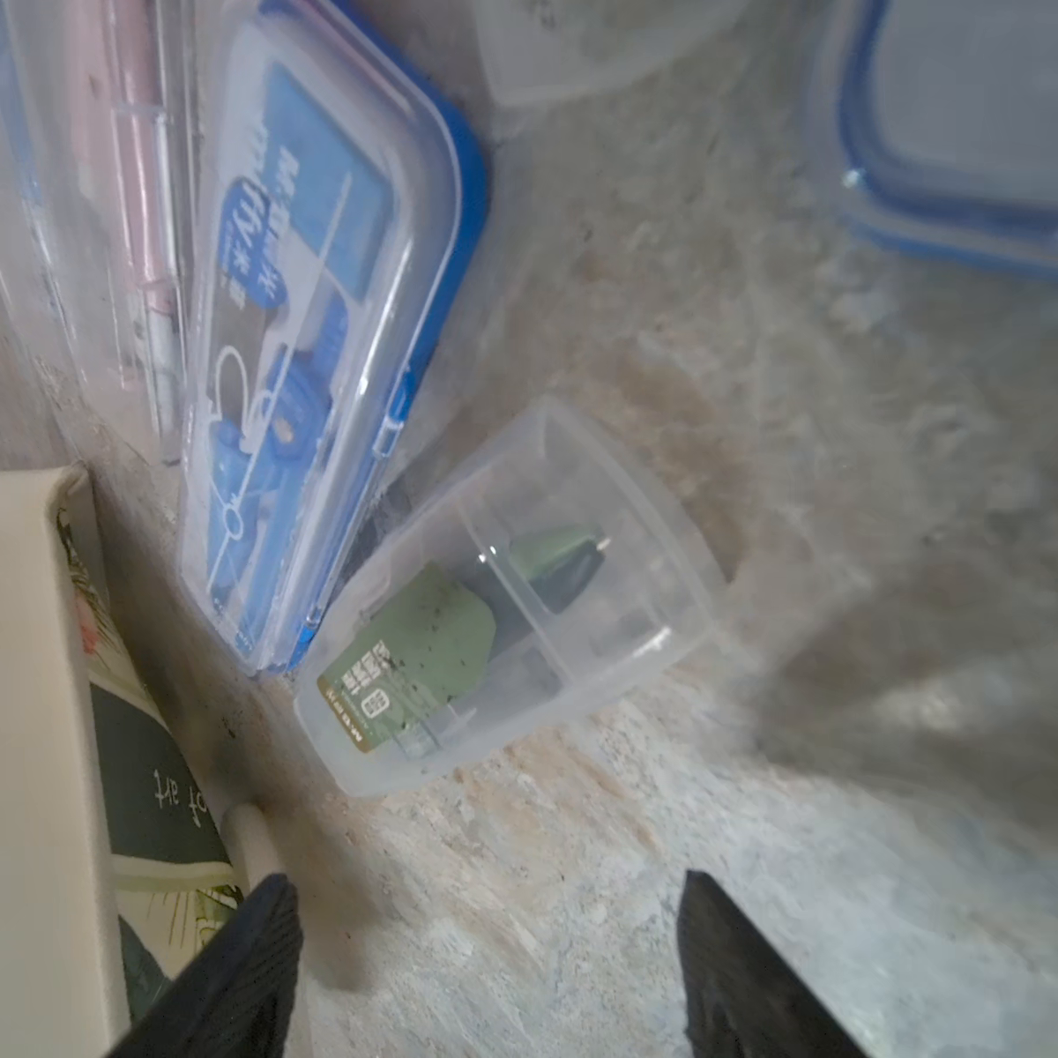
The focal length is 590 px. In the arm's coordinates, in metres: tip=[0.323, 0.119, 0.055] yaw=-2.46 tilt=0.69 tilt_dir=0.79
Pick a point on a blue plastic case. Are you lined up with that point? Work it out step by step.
Blue plastic case: pixel (319, 347)
Spot straight below the gripper: (611, 737)
Offset right in the image ≈ -0.060 m
Offset up in the image ≈ 0.067 m
Image right, in the arm's axes = (cos(yaw), sin(yaw)) = (cos(-2.46), sin(-2.46)) = (-0.777, -0.630)
Image up, in the arm's axes = (-sin(yaw), cos(yaw)) = (0.630, -0.777)
Move = offset right × image right + offset up × image up = -0.060 × (-0.777, -0.630) + 0.067 × (0.630, -0.777) = (0.089, -0.014) m
New position = tip + move = (0.323, 0.119) + (0.089, -0.014) = (0.412, 0.105) m
Distance to move = √(0.089² + (-0.014)²) = 0.090 m
Lined up (within 0.02 m)? 0.090 ≥ 0.02, so no
